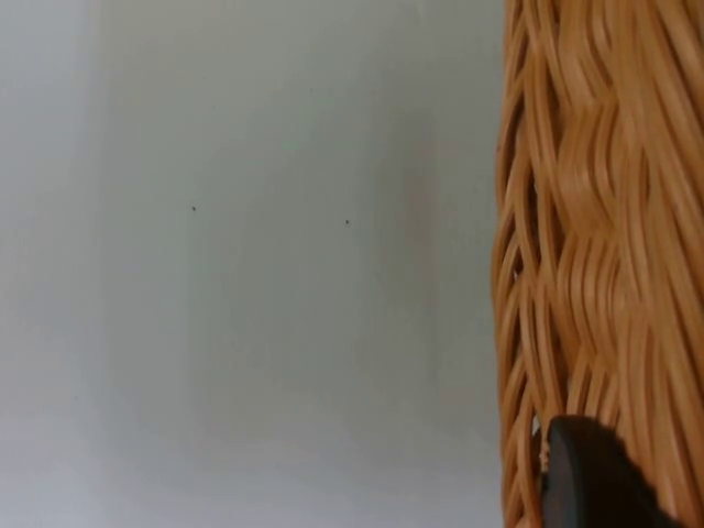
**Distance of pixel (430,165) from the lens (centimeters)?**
26.2 cm

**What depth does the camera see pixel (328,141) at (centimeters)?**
24.3 cm

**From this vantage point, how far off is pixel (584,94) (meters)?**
0.139 m

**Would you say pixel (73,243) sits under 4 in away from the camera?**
no

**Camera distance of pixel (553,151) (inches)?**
5.9 in

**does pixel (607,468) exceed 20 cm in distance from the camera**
no

